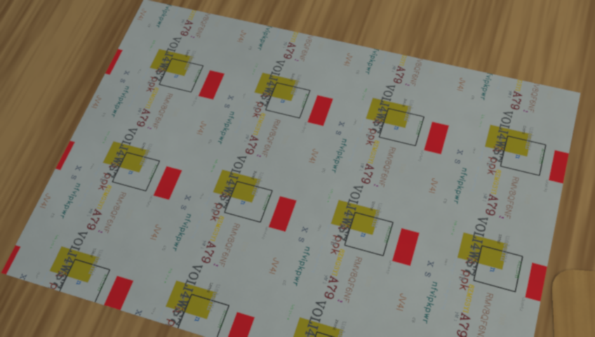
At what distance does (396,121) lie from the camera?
47.3 cm

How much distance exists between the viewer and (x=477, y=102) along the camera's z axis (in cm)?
47.5

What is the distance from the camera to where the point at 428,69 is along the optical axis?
489mm

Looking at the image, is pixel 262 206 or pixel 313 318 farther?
pixel 262 206

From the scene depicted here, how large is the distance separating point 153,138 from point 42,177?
7.2 centimetres

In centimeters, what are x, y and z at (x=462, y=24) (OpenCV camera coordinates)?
(10.8, -9.4, 50.4)

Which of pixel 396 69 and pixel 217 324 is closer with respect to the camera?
pixel 217 324

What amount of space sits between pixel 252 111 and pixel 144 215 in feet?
0.309

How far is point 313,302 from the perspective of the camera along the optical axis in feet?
1.390

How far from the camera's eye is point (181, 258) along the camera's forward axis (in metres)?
0.442

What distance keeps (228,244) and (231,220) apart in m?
0.016

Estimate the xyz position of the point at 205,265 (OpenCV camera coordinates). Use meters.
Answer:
(-0.053, 0.055, 0.439)

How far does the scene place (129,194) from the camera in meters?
0.464

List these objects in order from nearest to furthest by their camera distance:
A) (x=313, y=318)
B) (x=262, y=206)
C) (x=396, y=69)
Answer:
(x=313, y=318) < (x=262, y=206) < (x=396, y=69)

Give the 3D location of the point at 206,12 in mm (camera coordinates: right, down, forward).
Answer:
(-62, -106, 526)

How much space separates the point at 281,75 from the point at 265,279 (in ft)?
0.455

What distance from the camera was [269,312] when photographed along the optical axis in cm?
42.3

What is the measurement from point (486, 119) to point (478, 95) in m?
0.018

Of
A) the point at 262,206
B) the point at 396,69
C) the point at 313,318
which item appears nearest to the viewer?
the point at 313,318

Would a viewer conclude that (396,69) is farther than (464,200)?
Yes

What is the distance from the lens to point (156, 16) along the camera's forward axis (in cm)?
52.8

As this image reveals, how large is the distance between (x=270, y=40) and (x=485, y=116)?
149 mm

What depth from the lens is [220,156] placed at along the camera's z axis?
47.2 cm
